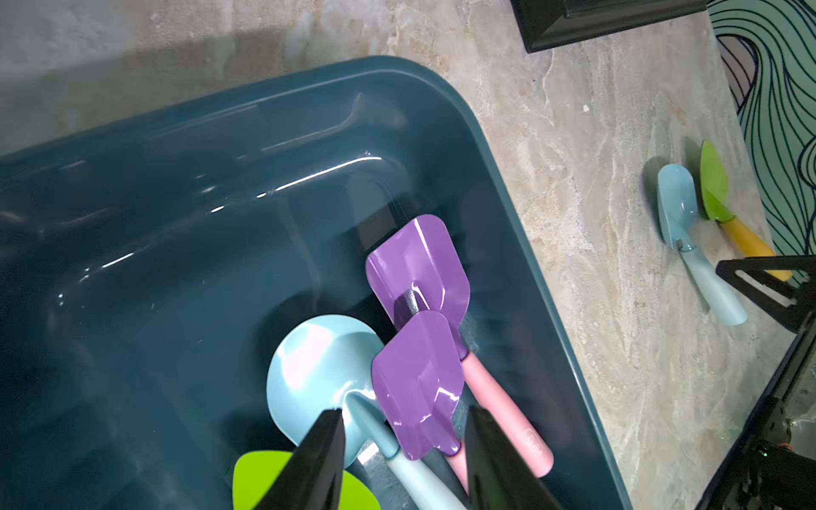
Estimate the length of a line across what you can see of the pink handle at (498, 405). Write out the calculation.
Actual size ≈ 10.0 cm
Edge pixels: (463, 359), (549, 471)
Size in pixels = √((549 − 463)² + (471 − 359)²) = 141 px
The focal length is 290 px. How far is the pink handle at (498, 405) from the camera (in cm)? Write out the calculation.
Depth = focal length × actual size / size in pixels = 290 × 10.0 / 141 = 20.6 cm
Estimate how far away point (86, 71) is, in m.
0.15
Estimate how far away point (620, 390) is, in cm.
28.5
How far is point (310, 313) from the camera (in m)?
0.18
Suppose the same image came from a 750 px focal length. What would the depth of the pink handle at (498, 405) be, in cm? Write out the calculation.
Depth = focal length × actual size / size in pixels = 750 × 10.0 / 141 = 53.2 cm
